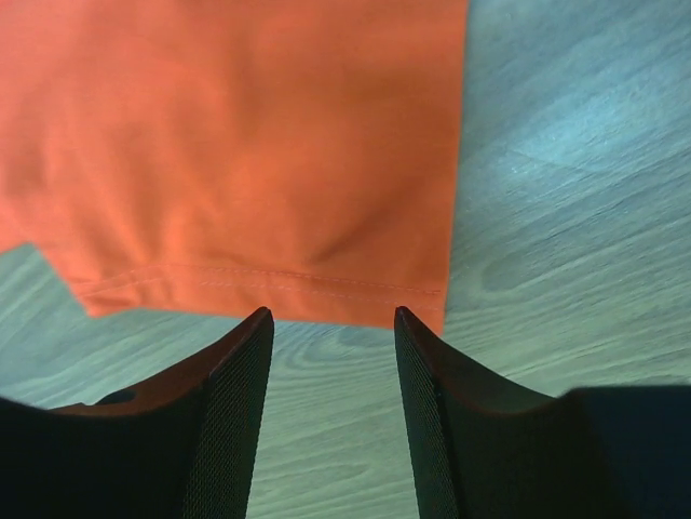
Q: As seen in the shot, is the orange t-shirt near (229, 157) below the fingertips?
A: No.
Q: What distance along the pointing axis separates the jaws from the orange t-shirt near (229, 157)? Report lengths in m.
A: Still 0.045 m.
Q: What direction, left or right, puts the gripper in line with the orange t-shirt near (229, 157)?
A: Left, judging by the image.
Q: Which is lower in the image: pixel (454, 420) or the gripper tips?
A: Pixel (454, 420) is lower in the image.
